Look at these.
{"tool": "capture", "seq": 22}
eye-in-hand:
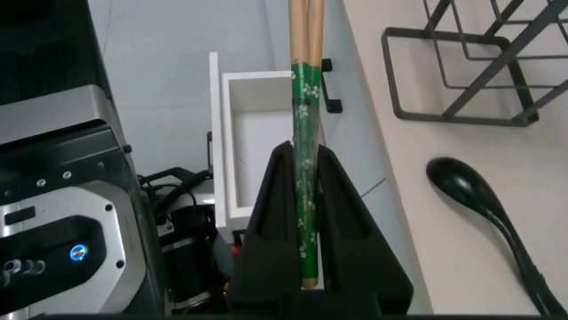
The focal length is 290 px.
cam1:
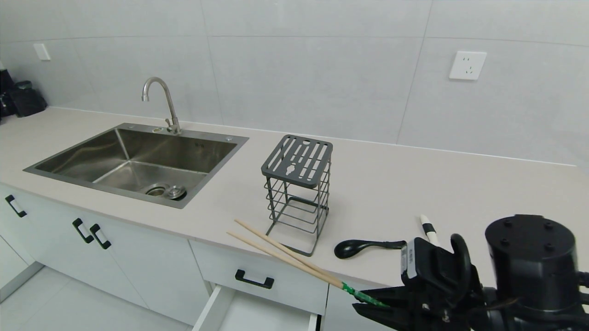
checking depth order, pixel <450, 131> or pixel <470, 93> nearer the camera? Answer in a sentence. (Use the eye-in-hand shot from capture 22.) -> Pixel <470, 93> is closest.
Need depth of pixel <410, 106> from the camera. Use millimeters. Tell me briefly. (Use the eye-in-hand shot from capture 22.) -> Somewhere near 294 mm.
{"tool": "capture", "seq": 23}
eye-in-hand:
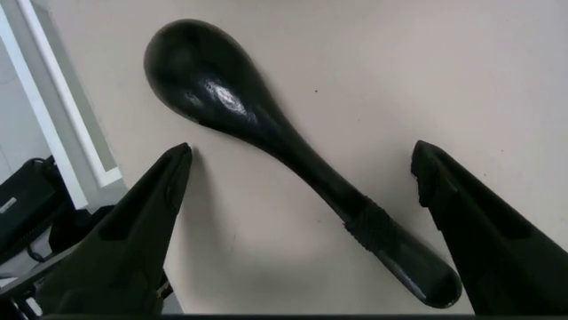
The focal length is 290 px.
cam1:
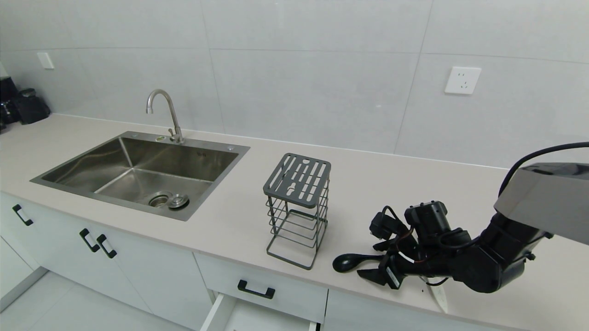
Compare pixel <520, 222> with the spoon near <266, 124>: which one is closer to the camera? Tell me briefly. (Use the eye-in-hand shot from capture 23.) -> Pixel <520, 222>, it seems.
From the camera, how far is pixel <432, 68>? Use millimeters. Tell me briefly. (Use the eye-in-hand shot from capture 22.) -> Close to 316 mm.
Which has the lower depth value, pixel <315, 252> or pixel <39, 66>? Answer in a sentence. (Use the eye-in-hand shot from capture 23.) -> Pixel <315, 252> is in front.
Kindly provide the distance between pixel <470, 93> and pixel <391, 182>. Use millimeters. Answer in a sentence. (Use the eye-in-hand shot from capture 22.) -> I get 104 mm.
